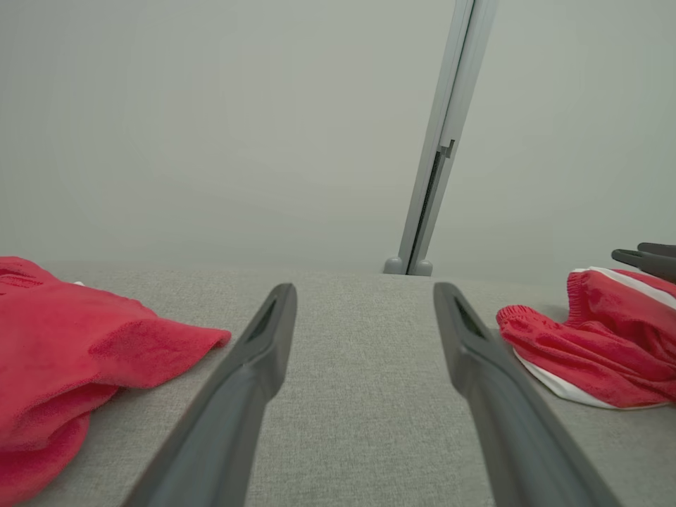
**Which one is deeper in the image, the spot at pixel (184, 363) or the spot at pixel (331, 316)?**
spot at pixel (331, 316)

**Is the spot at pixel (424, 401) farther from the camera than the spot at pixel (62, 86), or is it the other way around?**
spot at pixel (62, 86)

**hey which is further back, the spot at pixel (161, 289) or the spot at pixel (134, 230)**
spot at pixel (134, 230)

**what is distance of the spot at pixel (43, 467) to the camera
Answer in cm. Leave out the unit.**
16

